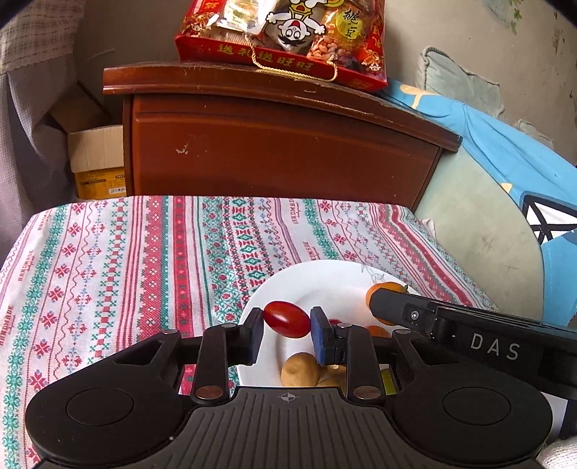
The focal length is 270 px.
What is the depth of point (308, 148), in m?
0.31
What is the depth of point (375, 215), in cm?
38.0
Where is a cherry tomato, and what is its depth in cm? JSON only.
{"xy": [287, 319], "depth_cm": 14.0}
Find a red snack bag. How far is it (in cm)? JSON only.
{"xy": [288, 33], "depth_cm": 35.0}
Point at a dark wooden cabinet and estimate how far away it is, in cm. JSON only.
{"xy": [274, 144], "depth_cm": 29.8}
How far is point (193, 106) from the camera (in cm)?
24.2
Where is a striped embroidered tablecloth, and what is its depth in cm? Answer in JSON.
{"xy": [144, 252], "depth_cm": 23.6}
